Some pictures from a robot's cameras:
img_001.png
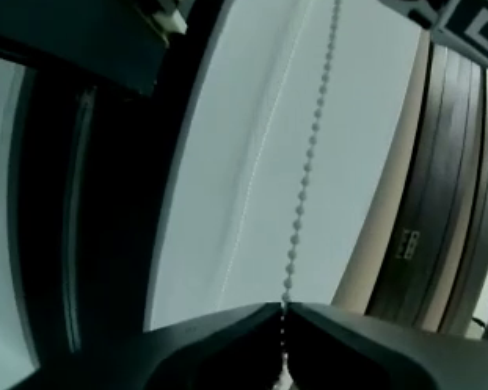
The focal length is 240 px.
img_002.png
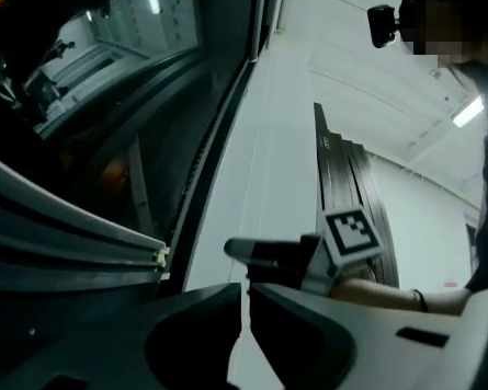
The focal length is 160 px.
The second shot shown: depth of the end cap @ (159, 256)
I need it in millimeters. 230 mm.
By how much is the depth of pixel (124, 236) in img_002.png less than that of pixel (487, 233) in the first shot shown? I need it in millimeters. 281 mm.
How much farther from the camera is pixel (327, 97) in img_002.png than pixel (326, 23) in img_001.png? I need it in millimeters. 1349 mm.
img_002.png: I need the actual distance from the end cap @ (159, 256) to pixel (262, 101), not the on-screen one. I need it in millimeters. 540 mm.
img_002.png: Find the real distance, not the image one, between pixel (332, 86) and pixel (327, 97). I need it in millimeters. 133 mm.
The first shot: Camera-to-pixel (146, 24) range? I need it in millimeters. 189 mm.
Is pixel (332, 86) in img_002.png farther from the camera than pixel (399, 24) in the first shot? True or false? True.
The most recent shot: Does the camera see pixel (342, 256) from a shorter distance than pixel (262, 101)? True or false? True.
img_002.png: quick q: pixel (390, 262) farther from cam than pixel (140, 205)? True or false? True.
